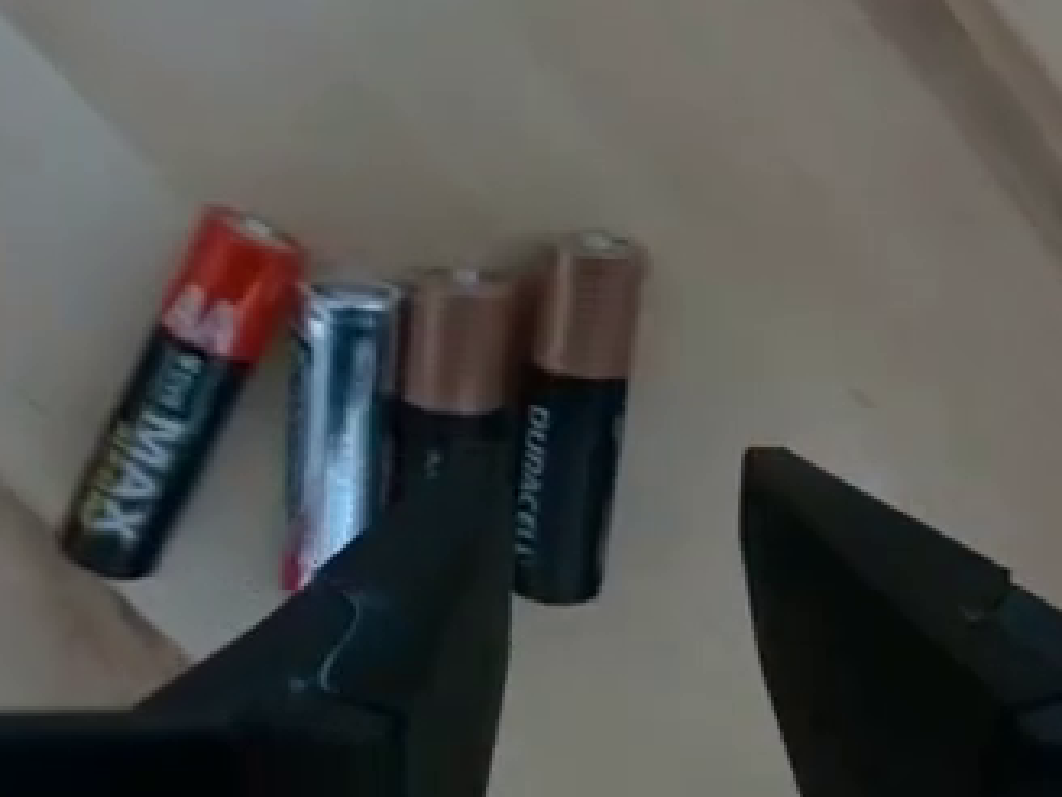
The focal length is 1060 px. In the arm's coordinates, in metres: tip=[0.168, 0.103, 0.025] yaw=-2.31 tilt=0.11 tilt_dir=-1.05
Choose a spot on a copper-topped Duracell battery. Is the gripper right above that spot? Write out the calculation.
Copper-topped Duracell battery: at (564, 461)
Where the gripper would land: (609, 391)
Offset right in the picture ≈ -0.005 m
Offset up in the picture ≈ -0.009 m
Picture right, in the arm's axes = (cos(yaw), sin(yaw)) = (cos(-2.31), sin(-2.31)) = (-0.674, -0.739)
Picture up, in the arm's axes = (-sin(yaw), cos(yaw)) = (0.739, -0.674)
Move = offset right · picture right + offset up · picture up = -0.005 · (-0.674, -0.739) + (-0.009) · (0.739, -0.674) = (-0.003, 0.010) m
New position = tip + move = (0.168, 0.103) + (-0.003, 0.010) = (0.165, 0.113) m
Length of the move = √((-0.003)² + 0.010²) = 0.010 m
Lined up (within 0.02 m)? 0.010 < 0.02, so yes
